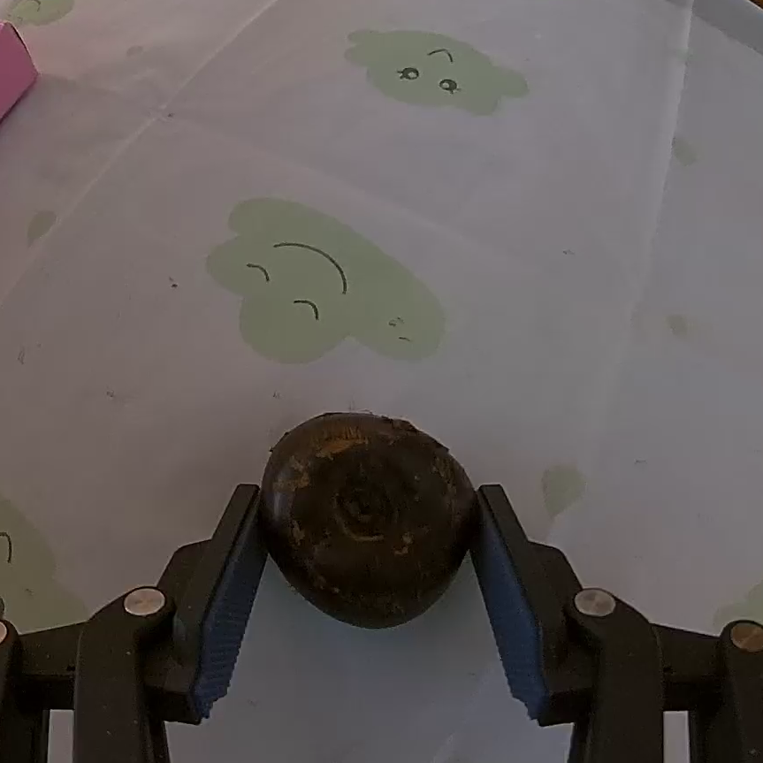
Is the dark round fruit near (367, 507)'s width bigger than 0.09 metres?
no
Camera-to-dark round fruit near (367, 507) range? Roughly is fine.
about 0.10 metres
